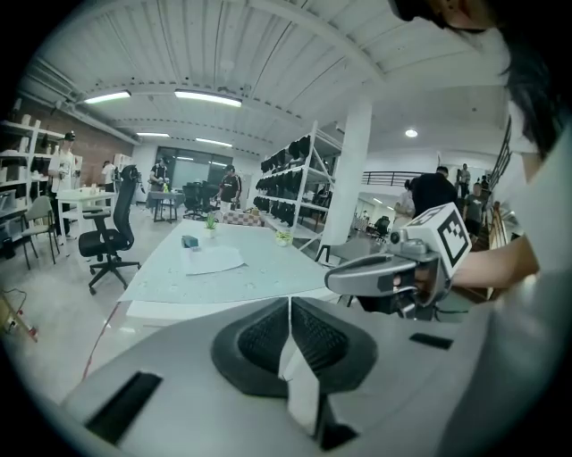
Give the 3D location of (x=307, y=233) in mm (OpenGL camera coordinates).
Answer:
(295, -62, -1956)

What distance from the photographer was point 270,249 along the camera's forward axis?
63.8 cm

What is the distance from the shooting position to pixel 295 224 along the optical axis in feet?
5.134

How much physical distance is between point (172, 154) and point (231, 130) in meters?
2.865

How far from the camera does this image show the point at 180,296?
0.779 feet

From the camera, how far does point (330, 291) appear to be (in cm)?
39.5

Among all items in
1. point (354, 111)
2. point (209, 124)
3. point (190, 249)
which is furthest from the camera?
point (209, 124)

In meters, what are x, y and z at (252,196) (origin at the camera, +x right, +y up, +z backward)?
(-1.440, 1.362, -5.453)

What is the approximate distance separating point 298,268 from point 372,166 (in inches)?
306.39

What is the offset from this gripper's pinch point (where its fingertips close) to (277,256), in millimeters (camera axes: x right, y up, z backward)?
(-49, -67, -471)

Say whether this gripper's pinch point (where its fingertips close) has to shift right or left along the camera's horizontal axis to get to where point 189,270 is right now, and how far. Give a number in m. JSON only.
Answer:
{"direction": "left", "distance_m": 0.291}

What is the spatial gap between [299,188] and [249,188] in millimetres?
4372

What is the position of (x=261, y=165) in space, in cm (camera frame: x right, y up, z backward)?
(-59.4, 149.1, -294.0)

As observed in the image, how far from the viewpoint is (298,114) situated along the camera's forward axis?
234.8 centimetres

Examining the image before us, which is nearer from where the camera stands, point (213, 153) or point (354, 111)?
point (354, 111)

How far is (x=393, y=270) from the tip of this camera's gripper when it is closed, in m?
0.109

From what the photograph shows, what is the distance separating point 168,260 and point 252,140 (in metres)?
4.892

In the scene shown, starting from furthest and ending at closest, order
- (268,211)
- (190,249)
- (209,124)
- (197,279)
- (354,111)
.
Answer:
1. (209,124)
2. (268,211)
3. (354,111)
4. (190,249)
5. (197,279)

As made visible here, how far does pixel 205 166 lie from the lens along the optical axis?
14.980 feet

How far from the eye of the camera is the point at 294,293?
0.360m

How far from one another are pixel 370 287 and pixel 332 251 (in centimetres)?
146.1

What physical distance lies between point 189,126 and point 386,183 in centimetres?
843.7

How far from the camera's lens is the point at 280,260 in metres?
0.549

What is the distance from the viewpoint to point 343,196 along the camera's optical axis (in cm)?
151.6

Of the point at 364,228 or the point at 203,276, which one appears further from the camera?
the point at 364,228

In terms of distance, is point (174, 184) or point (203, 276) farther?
point (174, 184)

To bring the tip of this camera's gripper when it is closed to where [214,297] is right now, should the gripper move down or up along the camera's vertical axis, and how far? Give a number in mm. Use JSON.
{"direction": "down", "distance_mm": 106}
